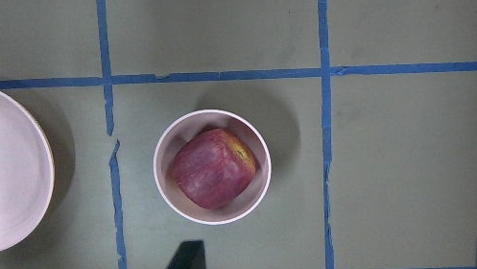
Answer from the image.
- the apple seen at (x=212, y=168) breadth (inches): 3
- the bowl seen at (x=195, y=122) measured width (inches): 5
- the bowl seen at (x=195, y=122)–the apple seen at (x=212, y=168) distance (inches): 2
